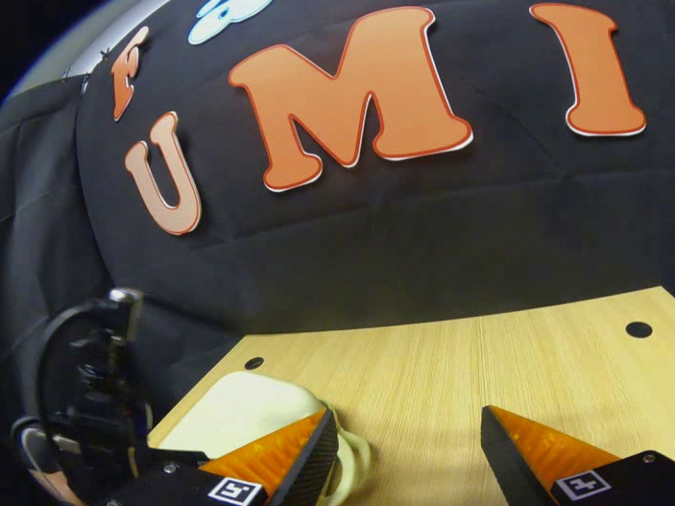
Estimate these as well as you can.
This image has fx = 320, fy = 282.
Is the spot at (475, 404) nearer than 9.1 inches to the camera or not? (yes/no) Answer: No.
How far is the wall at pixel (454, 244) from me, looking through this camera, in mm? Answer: 508 millimeters or so.
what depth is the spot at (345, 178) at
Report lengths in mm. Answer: The depth is 503 millimeters.
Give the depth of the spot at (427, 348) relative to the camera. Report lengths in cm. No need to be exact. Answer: It's about 56 centimeters away.
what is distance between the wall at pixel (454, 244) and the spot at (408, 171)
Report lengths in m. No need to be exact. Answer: Just about 0.16 meters.
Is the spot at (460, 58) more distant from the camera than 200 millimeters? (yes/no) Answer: Yes.
